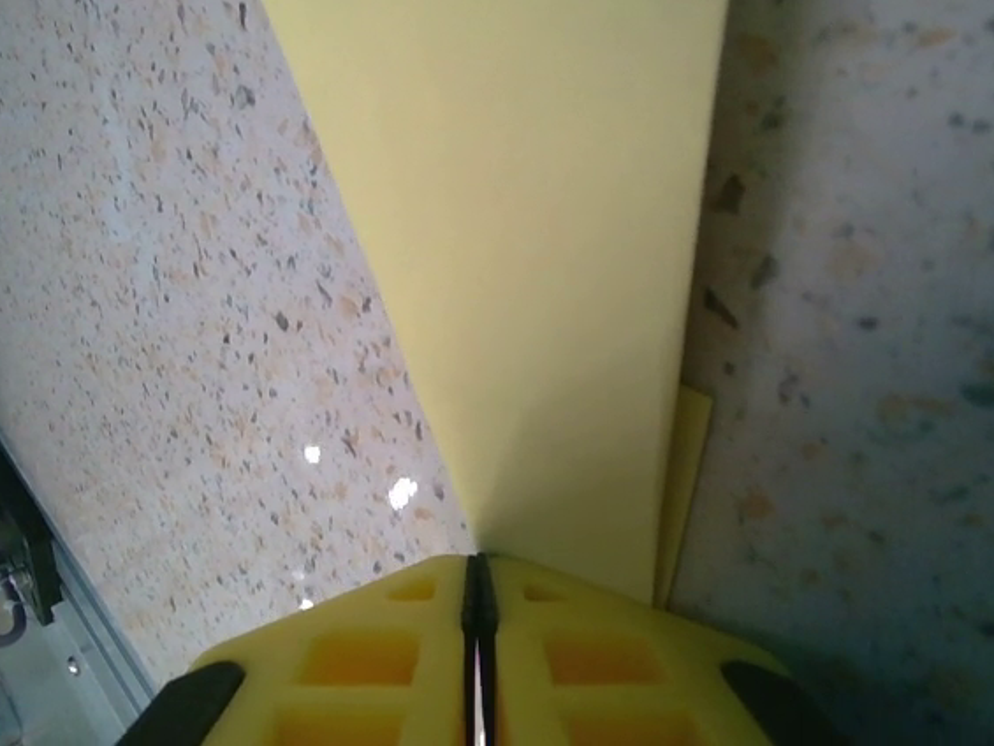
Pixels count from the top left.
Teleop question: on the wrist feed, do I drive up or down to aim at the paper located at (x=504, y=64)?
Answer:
In the camera picture, the jaws need to travel toward the paper located at (x=504, y=64) by going up.
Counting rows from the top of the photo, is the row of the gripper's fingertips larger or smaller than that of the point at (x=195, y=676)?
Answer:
The row number is smaller for the gripper's fingertips.
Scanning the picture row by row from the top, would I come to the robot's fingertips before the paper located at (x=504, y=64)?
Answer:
No.
